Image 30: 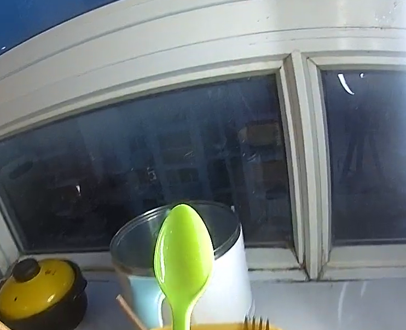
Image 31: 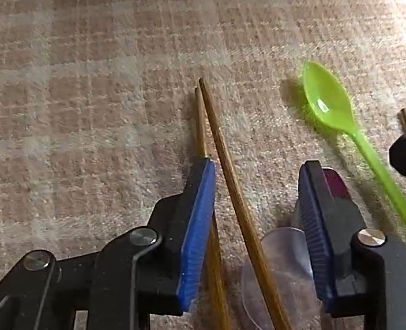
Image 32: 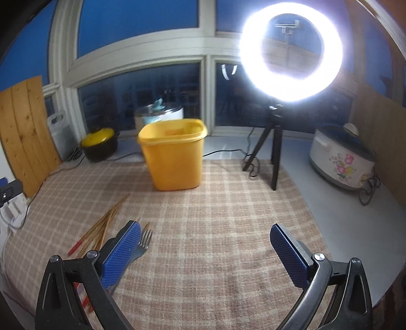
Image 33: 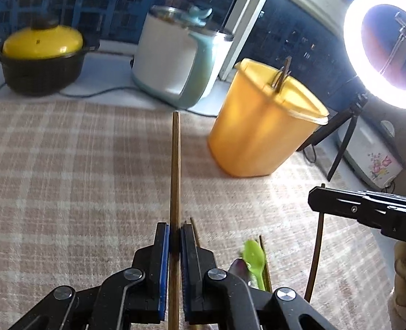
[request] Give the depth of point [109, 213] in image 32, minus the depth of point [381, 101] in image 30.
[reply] -13.9 cm.
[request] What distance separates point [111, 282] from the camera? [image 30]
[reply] Roughly 58.5 cm.
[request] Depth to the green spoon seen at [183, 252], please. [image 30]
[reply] Roughly 13.1 cm.
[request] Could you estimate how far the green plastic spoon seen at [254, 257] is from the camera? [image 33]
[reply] Roughly 23.5 cm.
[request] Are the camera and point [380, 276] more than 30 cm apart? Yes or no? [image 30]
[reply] Yes.
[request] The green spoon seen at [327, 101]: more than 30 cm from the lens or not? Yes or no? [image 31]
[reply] No.
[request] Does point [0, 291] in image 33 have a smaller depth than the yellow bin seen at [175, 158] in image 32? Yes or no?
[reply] Yes.
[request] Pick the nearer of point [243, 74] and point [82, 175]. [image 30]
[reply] Point [243, 74].
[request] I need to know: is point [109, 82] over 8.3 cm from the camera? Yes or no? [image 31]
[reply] Yes.
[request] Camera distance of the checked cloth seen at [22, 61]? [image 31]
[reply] Roughly 16.7 cm.
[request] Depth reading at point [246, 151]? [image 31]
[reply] Roughly 17.0 cm.
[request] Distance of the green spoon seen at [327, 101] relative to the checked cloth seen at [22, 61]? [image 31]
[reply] Roughly 16.5 cm.
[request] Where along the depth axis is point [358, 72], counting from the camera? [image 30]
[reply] Roughly 42.8 cm.
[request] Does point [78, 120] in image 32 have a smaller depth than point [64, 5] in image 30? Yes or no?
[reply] No.
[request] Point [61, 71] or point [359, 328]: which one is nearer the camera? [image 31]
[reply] Point [359, 328].
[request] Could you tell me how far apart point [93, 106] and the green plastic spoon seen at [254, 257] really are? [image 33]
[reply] Roughly 31.2 cm.
